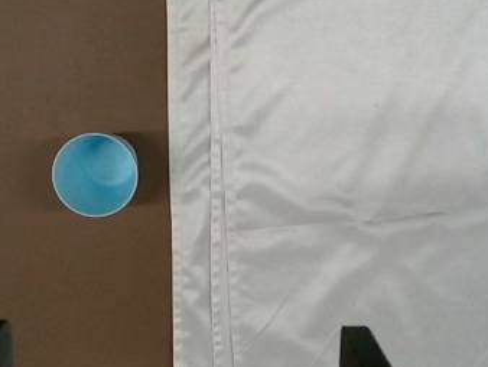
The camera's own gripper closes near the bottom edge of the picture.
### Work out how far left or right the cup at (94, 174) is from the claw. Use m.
left by 0.113 m

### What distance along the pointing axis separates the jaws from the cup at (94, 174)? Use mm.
approximately 419 mm

